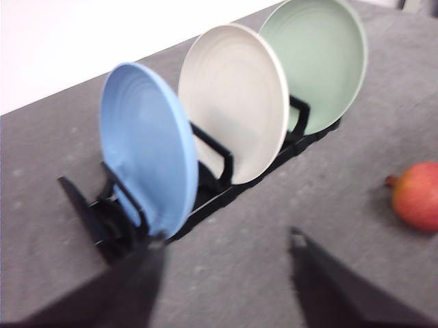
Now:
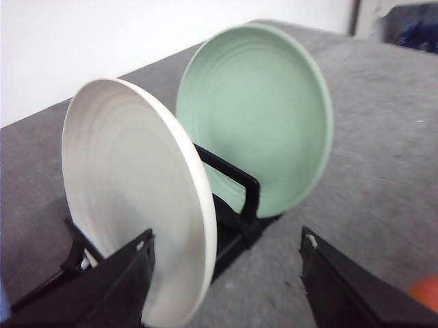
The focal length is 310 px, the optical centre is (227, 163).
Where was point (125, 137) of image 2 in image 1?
[227, 66]
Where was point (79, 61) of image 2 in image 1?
[167, 20]
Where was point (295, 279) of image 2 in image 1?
[328, 174]
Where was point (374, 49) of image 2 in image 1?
[414, 22]
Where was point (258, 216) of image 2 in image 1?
[305, 133]
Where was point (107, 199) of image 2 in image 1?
[207, 111]
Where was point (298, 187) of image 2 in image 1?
[337, 111]
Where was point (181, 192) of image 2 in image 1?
[264, 99]
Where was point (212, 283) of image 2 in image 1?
[271, 172]
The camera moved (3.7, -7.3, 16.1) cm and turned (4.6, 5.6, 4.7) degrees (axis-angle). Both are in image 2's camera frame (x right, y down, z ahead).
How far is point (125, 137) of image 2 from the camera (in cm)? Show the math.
Match in image 1: (227, 66)
Lens distortion: small
Corrected for the turn = (227, 66) rotated by (-4.6, -5.6, -4.7) degrees = (190, 94)
Parallax in x = 190 - 125 = 65 px
Pixels from centre = 190 - 227 = -37 px
Depth = (focal length * move right - pixels from centre * move ahead) / parallax = (310 * 3.7 - (-37) * 16.1) / 65 = (1147 - (-595.7)) / 65 = 1742.7 / 65 = 26.8 cm
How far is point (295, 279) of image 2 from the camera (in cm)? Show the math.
Match in image 1: (328, 174)
Lens distortion: small
Corrected for the turn = (328, 174) rotated by (-4.6, -5.6, -4.7) degrees = (297, 191)
Parallax in y = 191 - 279 = -88 px
Pixels from centre = 191 - 163 = 28 px
Depth = (focal length * move down - pixels from centre * move ahead) / parallax = (310 * (-7.3) - 28 * 16.1) / (-88) = (-2263 - 450.8) / (-88) = -2713.8 / (-88) = 30.8 cm
